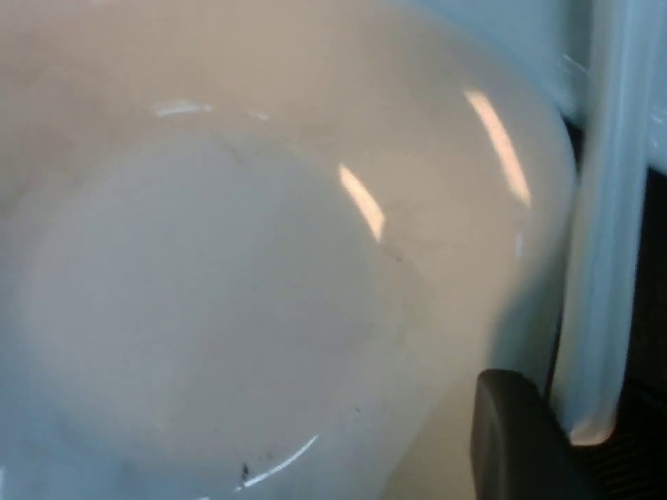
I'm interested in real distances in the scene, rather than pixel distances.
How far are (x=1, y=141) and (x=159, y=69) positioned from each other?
38 mm

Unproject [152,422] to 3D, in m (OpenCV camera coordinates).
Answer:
(-0.043, 0.041, 0.149)

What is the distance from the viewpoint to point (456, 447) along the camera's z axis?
0.14 metres

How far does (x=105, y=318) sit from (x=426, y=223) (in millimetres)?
77

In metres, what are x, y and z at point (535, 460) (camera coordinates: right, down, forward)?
(0.027, 0.028, 0.084)

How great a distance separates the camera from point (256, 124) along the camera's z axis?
5.50 inches

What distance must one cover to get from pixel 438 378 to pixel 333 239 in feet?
0.13

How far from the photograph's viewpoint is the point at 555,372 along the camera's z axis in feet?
0.41

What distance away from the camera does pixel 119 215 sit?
0.14 m

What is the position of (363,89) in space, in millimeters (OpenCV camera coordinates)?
(6, -33, 131)

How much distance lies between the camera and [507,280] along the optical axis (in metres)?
0.13

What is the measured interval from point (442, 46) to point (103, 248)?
0.283ft

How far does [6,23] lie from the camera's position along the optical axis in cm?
12.3

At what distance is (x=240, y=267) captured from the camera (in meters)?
0.15

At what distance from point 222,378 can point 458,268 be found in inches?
2.41

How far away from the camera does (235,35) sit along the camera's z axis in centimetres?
12.8

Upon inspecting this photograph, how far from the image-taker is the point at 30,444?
0.14m

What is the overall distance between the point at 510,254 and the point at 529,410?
42 mm
